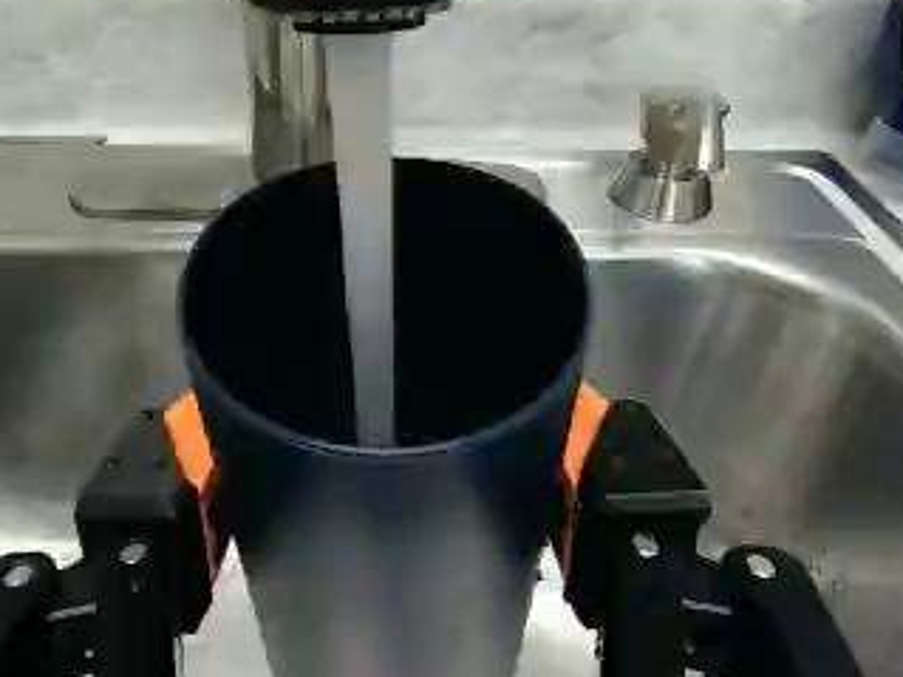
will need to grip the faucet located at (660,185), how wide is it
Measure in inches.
I'd say 1.6 inches.
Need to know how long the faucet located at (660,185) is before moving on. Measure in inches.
Approximately 2.6 inches.
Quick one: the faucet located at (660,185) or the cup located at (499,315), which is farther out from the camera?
the faucet
